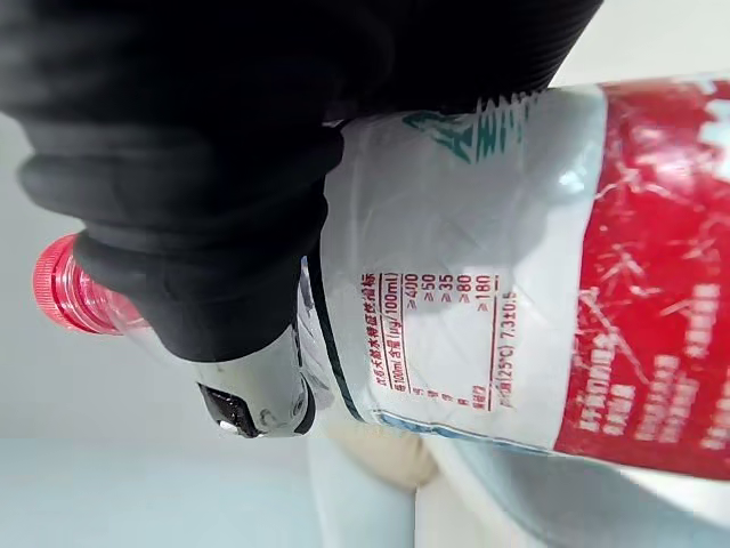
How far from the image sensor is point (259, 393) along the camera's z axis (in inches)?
2.69

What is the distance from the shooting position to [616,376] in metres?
0.06

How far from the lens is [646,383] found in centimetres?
6.0

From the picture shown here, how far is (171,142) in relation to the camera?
39mm

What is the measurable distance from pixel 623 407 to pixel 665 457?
0.01 meters

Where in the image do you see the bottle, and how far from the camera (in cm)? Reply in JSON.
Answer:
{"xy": [479, 274], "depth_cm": 6.4}

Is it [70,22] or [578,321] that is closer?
[70,22]

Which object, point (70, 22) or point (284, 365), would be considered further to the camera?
point (284, 365)

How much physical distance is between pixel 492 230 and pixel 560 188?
0.52 inches

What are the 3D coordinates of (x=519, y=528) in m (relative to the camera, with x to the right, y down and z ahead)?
(0.190, 0.279, 0.397)

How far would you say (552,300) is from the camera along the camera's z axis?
0.203 feet

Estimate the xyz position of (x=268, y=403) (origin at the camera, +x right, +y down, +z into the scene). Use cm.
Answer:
(-1.8, 2.4, 7.2)

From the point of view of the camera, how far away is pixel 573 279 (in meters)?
0.06

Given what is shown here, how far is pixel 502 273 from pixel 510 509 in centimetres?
47.4

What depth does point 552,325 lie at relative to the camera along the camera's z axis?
2.47 inches

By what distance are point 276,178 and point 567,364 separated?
0.06m

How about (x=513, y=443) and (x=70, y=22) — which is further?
(x=513, y=443)

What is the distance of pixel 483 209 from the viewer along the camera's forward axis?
6.5 centimetres
